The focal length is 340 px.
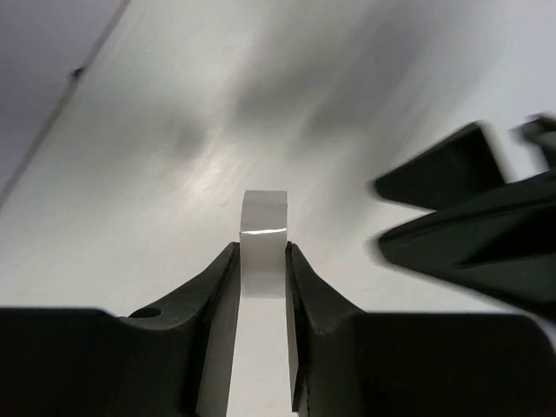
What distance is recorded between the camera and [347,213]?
1.125 ft

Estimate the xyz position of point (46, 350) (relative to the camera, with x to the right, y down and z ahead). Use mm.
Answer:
(-22, 13, 32)

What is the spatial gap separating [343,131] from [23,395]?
11.84 inches

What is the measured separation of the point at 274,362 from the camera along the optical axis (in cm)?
38.8

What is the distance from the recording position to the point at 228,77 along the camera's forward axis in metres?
0.251

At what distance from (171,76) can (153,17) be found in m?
0.036

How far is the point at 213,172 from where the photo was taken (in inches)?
10.85

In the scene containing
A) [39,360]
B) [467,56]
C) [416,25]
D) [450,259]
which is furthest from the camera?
[467,56]

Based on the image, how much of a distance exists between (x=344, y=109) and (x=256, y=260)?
0.200 m

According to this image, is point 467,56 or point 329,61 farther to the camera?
point 467,56

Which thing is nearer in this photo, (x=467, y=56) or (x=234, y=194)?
(x=234, y=194)

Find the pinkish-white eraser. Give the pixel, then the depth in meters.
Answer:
(263, 217), 0.148 meters

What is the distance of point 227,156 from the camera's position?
0.275m

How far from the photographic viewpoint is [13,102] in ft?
0.686

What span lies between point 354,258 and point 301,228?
0.261 feet

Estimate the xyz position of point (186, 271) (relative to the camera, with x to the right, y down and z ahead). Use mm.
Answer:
(-81, 51, 301)

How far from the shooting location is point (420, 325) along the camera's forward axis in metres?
0.034

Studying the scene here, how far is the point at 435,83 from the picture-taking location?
1.054 feet
